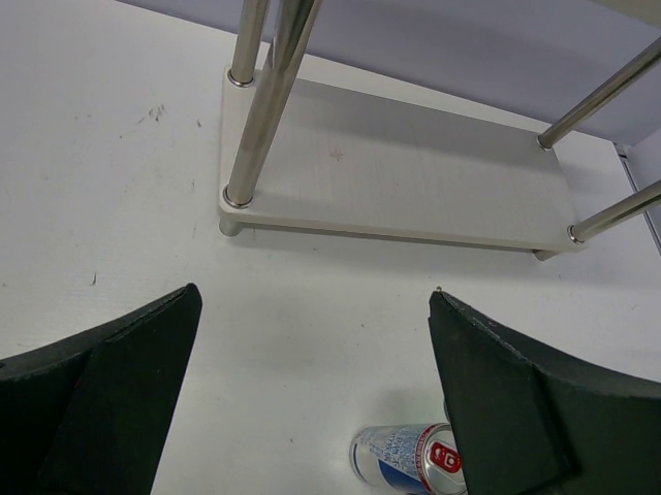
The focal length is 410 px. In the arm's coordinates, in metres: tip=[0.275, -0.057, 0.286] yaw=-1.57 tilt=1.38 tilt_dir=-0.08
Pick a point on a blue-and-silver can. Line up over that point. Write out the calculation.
Blue-and-silver can: at (405, 458)
Spot straight below the gripper: (220, 395)
Offset right in the image ~ 0.131 m
Offset up in the image ~ -0.051 m
Image right, in the arm's axes = (cos(yaw), sin(yaw)) = (cos(-1.57), sin(-1.57)) = (0.001, -1.000)
Image up, in the arm's axes = (-sin(yaw), cos(yaw)) = (1.000, 0.001)
Move = offset right * image right + offset up * image up = 0.131 * (0.001, -1.000) + (-0.051) * (1.000, 0.001) = (-0.051, -0.131) m
Goal = tip + move = (0.275, -0.057) + (-0.051, -0.131) = (0.224, -0.188) m
Distance to move = sqrt((-0.051)**2 + (-0.131)**2) = 0.141 m
Lined up before moving (within 0.02 m)? 0.141 >= 0.02, so no
